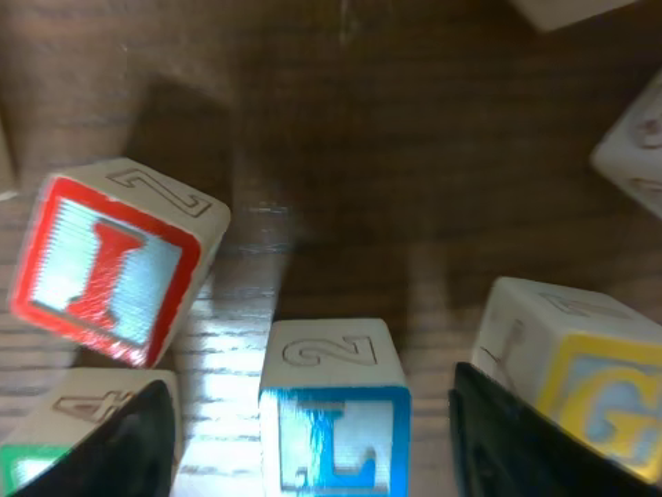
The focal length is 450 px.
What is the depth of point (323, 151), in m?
0.106
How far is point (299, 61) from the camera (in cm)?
10.1
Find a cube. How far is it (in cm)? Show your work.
Pixel: (335, 395)
Opposite edges: (259, 407), (410, 407)
Span in pixels = 410 - 259 = 151 px
Actual span: about 3.0 cm
Depth = focal length * actual span / span in pixels = 450 * 3.0 / 151 = 8.9 cm
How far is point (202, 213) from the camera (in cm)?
9.5
